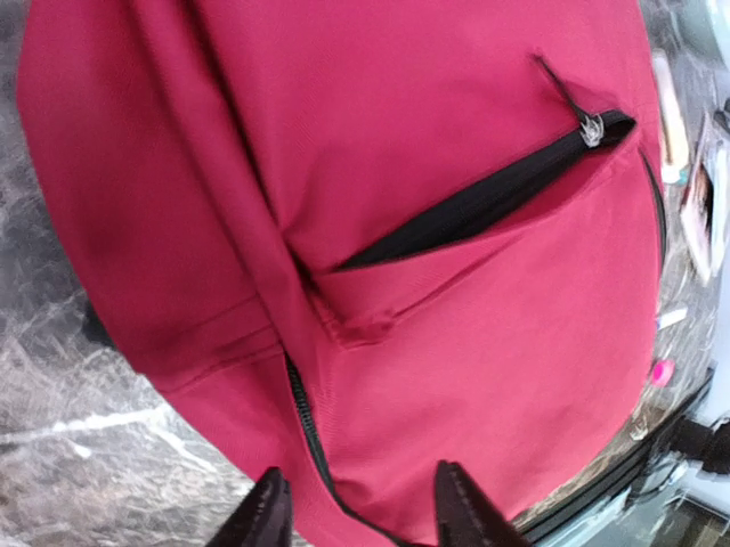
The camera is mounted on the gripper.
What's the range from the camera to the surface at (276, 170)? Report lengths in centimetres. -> Maybe 13.4 centimetres.
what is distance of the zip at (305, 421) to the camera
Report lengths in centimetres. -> Roughly 14.6 centimetres from the viewpoint.
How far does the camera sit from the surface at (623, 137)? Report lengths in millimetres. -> The surface at (623, 137) sits about 196 millimetres away.
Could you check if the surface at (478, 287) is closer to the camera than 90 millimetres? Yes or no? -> No
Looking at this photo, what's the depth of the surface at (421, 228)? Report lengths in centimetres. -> Roughly 16.0 centimetres.
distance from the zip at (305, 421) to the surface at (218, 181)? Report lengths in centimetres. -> I'd say 9.6 centimetres.
